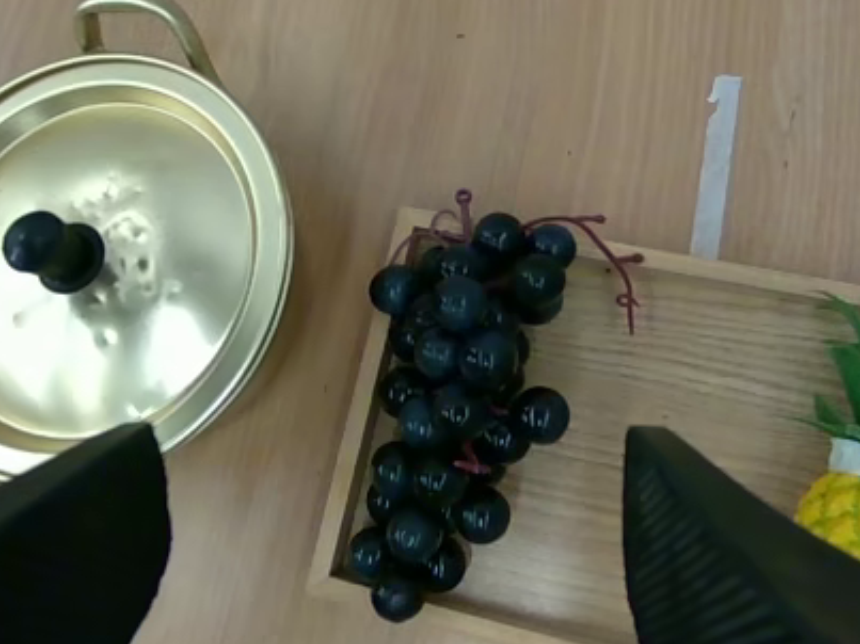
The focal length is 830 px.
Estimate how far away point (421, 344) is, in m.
0.31
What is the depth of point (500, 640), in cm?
30.9
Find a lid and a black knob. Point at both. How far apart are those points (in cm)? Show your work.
Lid: at (105, 195), depth ≈ 32.4 cm
Black knob: at (62, 252), depth ≈ 29.8 cm
Gap across the image ≈ 2.2 cm
Depth gap = 32.4 - 29.8 = 2.6 cm
Straight-line distance = √(gap across the image² + depth gap²) = √(2.2² + 2.6²) = 3.4 cm
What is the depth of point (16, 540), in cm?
8.1
